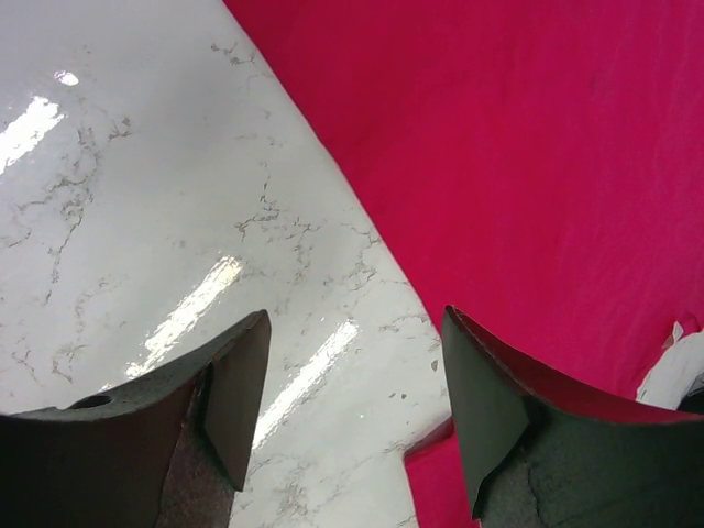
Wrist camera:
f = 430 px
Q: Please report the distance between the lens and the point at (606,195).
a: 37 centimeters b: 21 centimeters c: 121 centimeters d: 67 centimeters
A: a
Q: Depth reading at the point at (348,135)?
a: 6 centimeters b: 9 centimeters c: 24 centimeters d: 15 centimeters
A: c
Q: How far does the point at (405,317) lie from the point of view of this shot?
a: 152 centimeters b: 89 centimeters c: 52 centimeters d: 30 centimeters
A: d
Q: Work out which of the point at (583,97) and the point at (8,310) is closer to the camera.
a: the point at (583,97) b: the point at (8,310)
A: b
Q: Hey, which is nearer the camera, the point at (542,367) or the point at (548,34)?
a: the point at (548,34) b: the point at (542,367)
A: b
